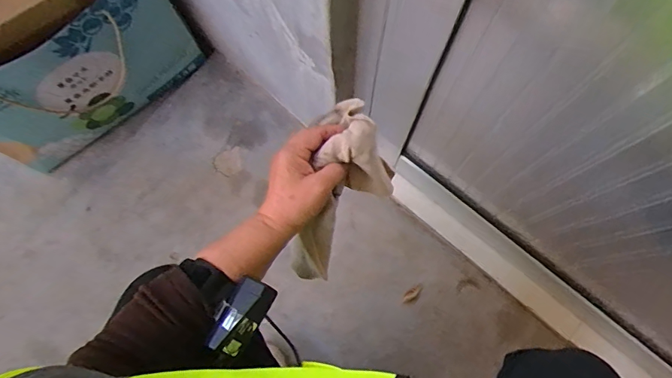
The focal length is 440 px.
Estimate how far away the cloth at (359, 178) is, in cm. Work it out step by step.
Endpoints: (361, 99), (325, 279)
Physical size: about 20.7 cm
Size in the image = sqrt((361 - 325)^2 + (279 - 99)^2) = 184 px
Distance = focal length * physical size / size in the image = 440 * 20.7 / 184 = 49.5 cm
